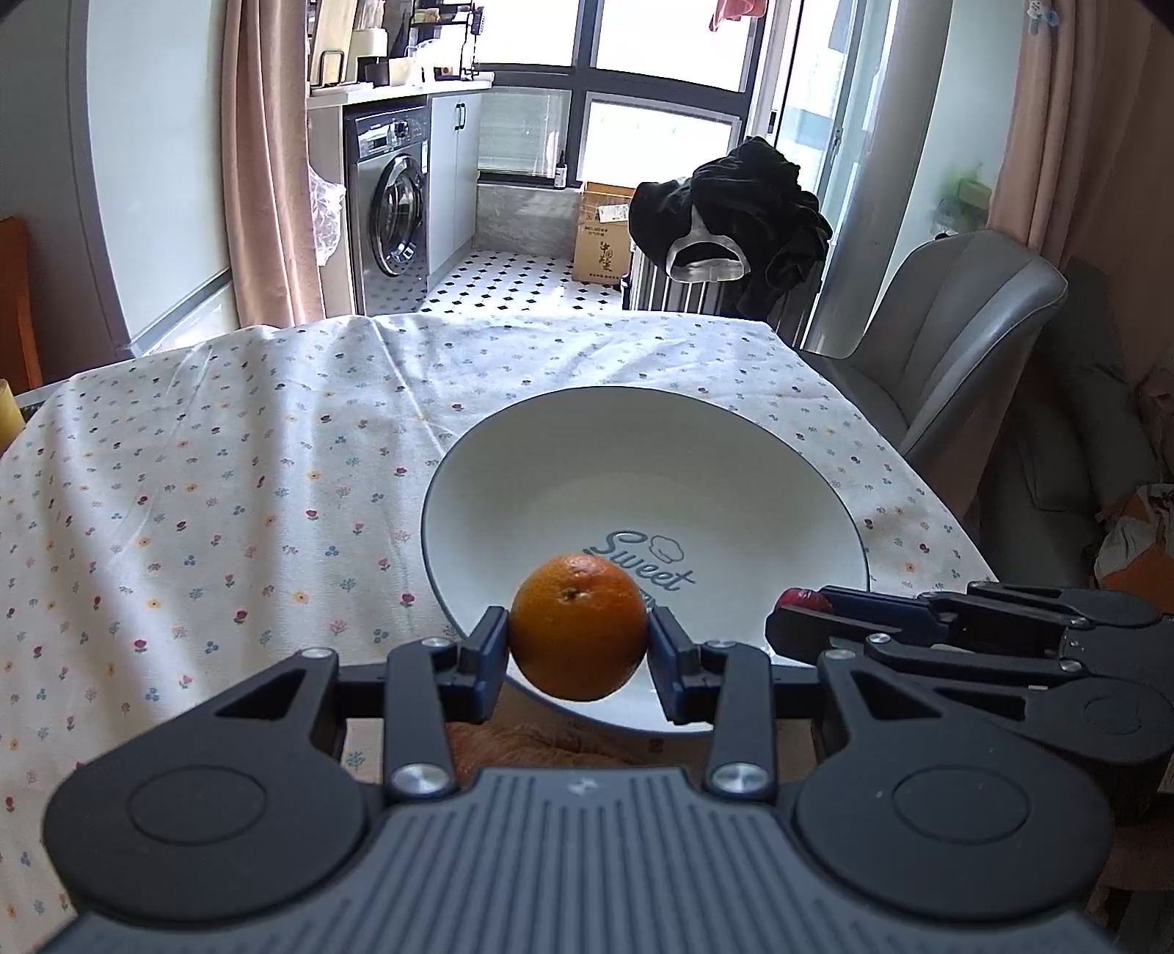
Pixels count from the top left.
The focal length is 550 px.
[request] Find the small red fruit at <800, 597> in the image. Is the orange at <577, 614> to the right or left of it?
[reply] left
[request] To be at the cardboard box at <601, 243>, must the orange at <577, 614> go farther from the camera or closer to it?
[reply] farther
[request] Is the orange at <577, 614> narrow enough for the jaws at an opening of 2 cm?
[reply] no
[request] Does the cardboard box at <601, 243> have to move farther from or closer to the camera to get to the small red fruit at <800, 597>?
[reply] closer
[request] To be at the orange at <577, 614>, must the white plate at <666, 485> go farther from the camera or closer to it?
[reply] closer
[request] In the camera image, is the cardboard box at <601, 243> up or down from the white plate at <666, 485>?
[reply] up
